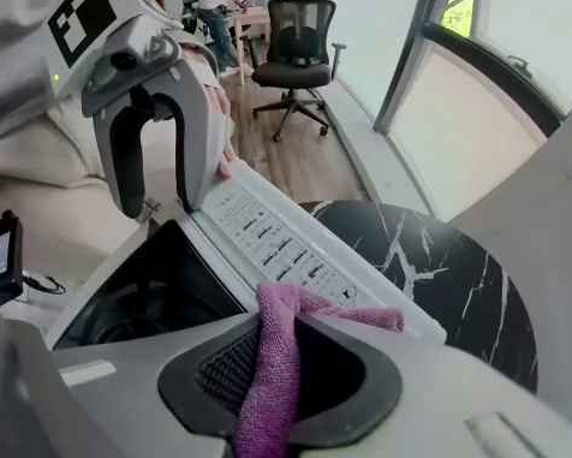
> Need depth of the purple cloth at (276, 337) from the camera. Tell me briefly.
It's roughly 0.087 m from the lens.
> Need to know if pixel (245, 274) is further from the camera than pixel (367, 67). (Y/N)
N
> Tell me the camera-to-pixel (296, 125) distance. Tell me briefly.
I'd estimate 1.437 m.
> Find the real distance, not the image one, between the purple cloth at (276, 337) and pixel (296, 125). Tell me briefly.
I'd say 1.655 m.
